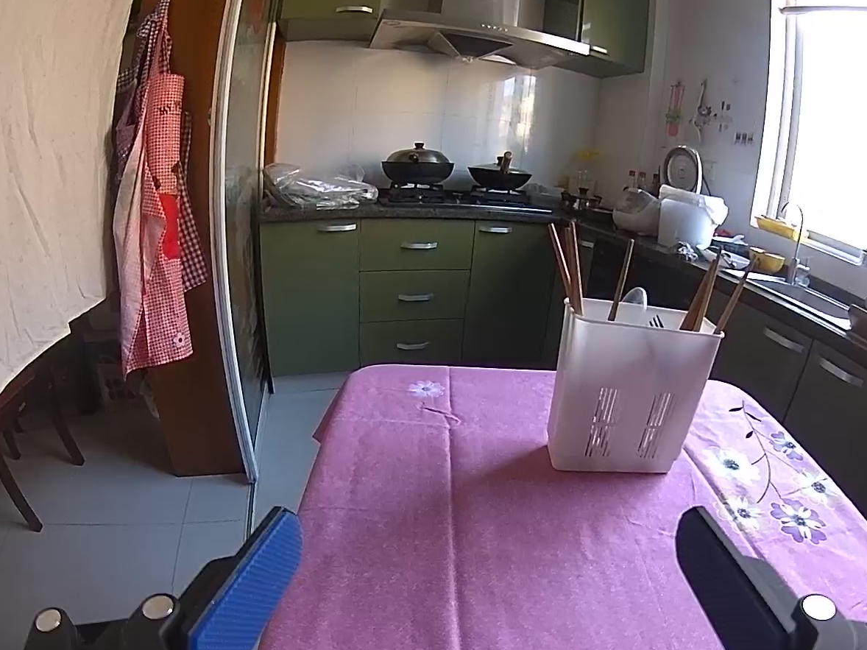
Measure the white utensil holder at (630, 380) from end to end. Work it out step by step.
True size ≈ 16.2 cm
Opposite edges: (621, 471), (645, 307)
Apparent size = √((645 − 621)² + (471 − 307)²) = 166 px
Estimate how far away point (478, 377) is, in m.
0.591
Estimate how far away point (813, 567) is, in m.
0.316
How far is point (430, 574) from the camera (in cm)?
30.7
